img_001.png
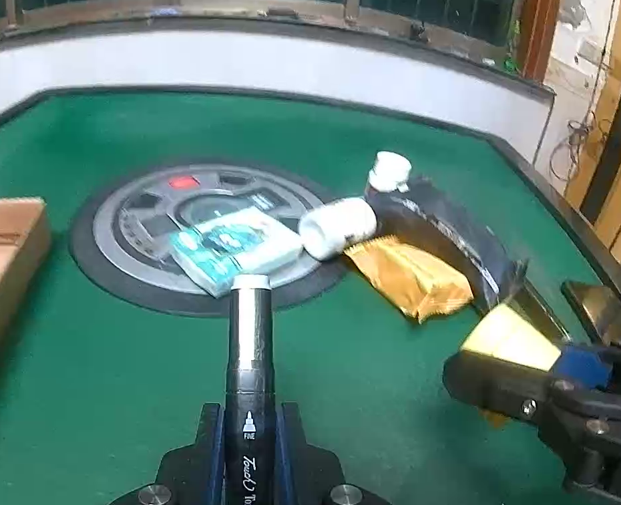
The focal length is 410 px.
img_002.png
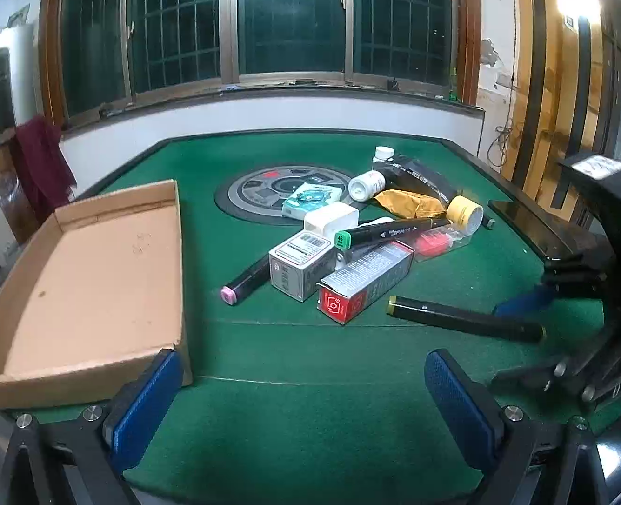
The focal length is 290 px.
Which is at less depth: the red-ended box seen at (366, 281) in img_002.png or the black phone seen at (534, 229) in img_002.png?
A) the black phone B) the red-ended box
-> B)
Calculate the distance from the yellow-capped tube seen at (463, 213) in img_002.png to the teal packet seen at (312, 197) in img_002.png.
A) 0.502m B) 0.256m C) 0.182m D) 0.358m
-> C)
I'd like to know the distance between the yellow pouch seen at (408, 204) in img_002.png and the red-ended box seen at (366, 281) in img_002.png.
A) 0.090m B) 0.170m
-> B)
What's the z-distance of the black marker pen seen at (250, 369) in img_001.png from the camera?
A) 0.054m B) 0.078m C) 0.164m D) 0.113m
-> D)
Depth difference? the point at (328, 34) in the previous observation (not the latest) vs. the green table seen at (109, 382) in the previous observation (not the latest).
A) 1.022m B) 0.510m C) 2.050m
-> A)
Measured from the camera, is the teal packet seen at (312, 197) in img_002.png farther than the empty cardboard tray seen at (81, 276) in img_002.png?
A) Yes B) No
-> A)
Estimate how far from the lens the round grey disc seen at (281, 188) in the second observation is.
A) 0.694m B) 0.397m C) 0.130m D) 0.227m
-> B)
